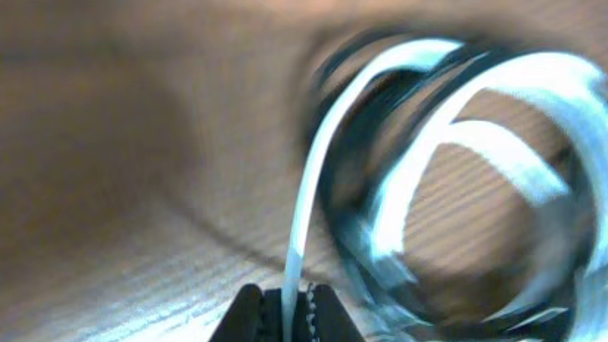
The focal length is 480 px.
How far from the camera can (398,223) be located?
0.16 m

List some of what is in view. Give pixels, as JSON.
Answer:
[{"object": "white cable", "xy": [314, 159]}]

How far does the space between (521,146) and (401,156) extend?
53 millimetres

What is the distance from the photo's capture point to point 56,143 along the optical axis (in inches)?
4.44

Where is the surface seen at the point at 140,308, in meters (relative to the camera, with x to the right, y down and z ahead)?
(-0.041, 0.035, 0.122)

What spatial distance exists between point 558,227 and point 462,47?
0.08 m

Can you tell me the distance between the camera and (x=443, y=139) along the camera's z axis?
16.1 centimetres

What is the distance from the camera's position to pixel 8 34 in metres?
0.11

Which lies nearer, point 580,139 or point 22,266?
point 22,266

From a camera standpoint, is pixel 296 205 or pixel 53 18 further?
pixel 296 205

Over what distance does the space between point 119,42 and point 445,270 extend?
12.4 cm

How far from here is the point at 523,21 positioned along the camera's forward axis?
0.582 ft

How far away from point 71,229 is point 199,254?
3.2cm

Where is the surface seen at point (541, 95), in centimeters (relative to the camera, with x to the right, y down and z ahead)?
(8.7, -2.8, 17.6)

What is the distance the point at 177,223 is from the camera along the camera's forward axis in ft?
0.41

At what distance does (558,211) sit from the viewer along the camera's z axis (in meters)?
0.18

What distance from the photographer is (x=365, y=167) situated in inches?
5.89

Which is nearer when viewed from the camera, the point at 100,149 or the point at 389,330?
the point at 100,149
